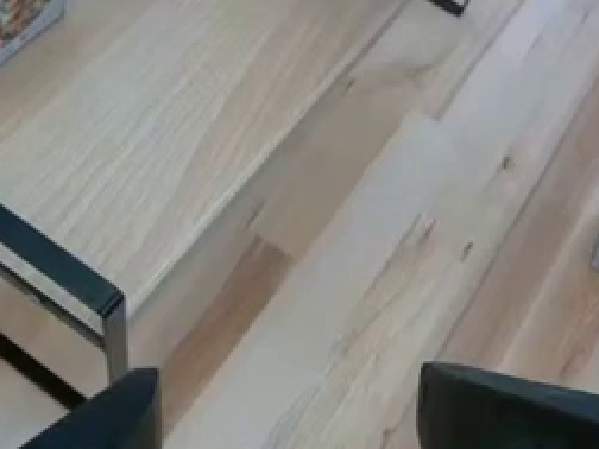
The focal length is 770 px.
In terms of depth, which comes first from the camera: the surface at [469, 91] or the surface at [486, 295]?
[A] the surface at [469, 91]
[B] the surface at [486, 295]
[B]
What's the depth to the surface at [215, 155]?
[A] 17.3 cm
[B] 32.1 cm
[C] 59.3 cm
[B]
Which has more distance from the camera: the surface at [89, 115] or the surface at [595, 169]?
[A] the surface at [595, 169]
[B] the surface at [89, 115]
[A]
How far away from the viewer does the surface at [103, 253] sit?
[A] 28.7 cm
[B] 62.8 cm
[A]
